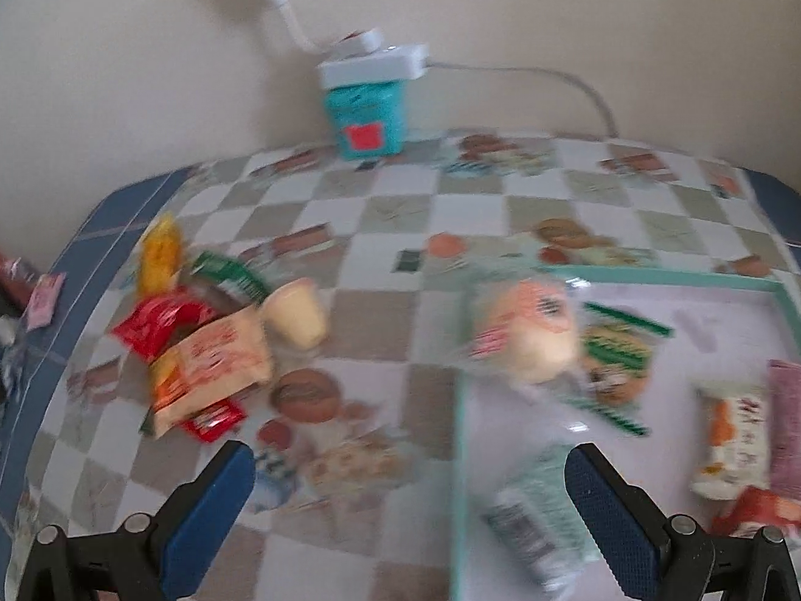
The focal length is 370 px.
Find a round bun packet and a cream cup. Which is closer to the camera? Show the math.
Round bun packet: at (528, 333), depth ≈ 17.5 cm
Cream cup: at (297, 312), depth ≈ 24.1 cm
Depths: 17.5 < 24.1
Closer to the camera: round bun packet
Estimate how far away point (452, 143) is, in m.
0.401
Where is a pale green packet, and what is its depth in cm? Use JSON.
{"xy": [540, 514], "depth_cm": 15.1}
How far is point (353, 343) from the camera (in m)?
0.256
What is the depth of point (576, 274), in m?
0.233
